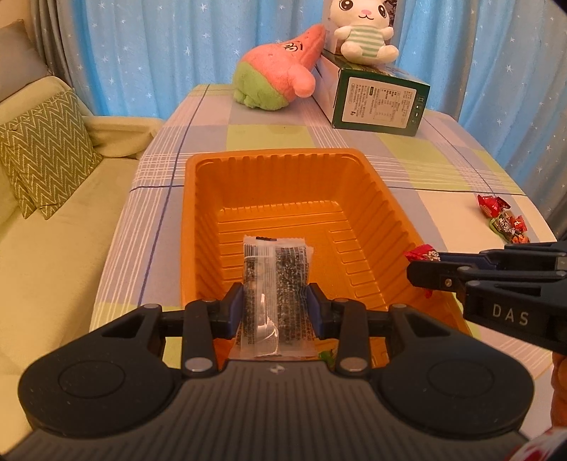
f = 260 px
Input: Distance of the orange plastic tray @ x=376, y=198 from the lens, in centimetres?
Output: Depth: 27.8 cm.
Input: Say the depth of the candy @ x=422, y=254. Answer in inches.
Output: Estimated at 6.8 in.
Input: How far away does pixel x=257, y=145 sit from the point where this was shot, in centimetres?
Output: Roughly 42.2 cm.
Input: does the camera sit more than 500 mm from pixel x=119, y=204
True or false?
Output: true
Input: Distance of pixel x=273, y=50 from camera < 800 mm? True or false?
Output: true
